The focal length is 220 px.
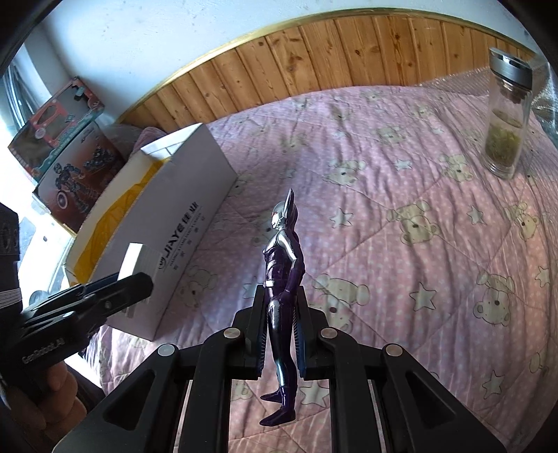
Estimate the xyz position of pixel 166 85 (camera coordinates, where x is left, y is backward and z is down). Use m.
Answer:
(0.391, -0.536, -0.524)

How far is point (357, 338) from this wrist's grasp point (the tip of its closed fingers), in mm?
93

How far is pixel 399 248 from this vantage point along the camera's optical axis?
0.195m

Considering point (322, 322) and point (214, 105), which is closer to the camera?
point (322, 322)

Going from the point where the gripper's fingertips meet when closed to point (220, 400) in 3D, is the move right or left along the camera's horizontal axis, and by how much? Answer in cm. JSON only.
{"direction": "left", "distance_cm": 1.8}

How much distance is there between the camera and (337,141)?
32.9 centimetres

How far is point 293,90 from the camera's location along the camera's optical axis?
0.506m

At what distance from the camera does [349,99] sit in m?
0.414

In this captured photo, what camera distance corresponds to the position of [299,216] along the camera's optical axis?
0.873 ft

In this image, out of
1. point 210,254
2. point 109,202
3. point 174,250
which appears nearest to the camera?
point 174,250

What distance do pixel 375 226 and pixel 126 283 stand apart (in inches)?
9.33

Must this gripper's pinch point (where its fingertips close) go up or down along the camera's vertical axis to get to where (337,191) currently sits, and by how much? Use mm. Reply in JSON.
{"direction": "up", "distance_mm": 95}

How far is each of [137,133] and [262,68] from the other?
2.022 feet

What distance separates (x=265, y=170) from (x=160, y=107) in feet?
2.071

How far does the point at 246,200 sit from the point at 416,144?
289mm

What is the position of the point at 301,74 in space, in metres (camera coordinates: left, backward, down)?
(-0.061, -0.457, -0.435)

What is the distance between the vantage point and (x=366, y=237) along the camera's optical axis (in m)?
0.217

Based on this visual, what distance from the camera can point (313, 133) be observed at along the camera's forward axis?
36.9 cm

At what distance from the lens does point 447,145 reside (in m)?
0.240

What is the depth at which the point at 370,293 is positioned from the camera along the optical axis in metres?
0.184

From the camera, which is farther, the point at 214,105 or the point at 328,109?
the point at 214,105

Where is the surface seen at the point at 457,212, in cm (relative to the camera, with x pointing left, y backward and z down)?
(-20.9, -18.5, -2.8)

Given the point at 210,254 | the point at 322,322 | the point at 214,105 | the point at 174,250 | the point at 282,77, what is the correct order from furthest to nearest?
the point at 214,105 > the point at 282,77 > the point at 210,254 > the point at 174,250 > the point at 322,322

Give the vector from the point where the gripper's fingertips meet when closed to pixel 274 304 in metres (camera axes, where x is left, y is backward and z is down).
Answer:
(0.003, 0.033, -0.005)

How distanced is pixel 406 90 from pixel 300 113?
0.933 feet

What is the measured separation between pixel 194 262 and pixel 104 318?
0.648 feet

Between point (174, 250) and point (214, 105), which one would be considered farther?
point (214, 105)
